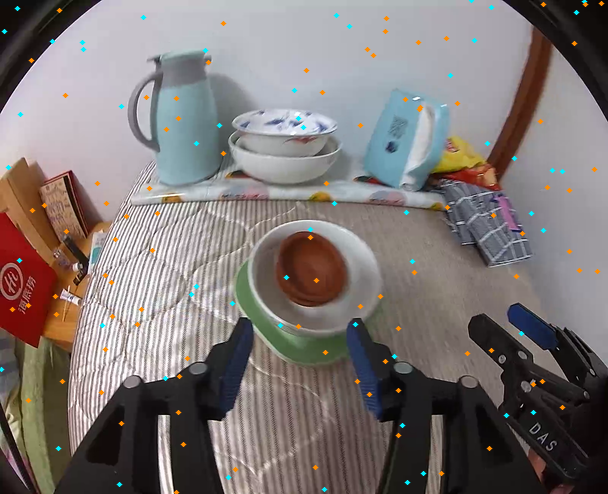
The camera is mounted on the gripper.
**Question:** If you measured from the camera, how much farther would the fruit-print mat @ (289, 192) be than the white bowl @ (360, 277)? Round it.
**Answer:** 13 centimeters

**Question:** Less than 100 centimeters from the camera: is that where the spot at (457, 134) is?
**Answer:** Yes

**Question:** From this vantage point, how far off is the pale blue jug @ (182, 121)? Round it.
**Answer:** 28 centimeters

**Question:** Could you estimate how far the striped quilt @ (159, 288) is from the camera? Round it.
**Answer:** 26 centimeters

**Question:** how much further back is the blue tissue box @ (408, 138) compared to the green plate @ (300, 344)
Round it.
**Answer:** 14 centimeters

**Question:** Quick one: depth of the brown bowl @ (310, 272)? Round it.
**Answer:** 23 centimeters

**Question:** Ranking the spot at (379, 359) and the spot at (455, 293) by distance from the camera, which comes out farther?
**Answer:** The spot at (455, 293)

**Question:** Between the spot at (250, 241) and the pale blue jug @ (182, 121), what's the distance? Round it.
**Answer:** 23 centimeters

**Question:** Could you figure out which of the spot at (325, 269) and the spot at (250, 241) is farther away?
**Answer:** The spot at (250, 241)

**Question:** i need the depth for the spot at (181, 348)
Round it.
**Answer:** 22 centimeters

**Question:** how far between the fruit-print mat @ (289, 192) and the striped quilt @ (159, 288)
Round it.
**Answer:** 24 centimeters

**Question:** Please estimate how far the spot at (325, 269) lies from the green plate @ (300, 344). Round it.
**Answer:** 8 centimeters

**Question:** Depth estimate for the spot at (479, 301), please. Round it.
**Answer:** 30 centimeters

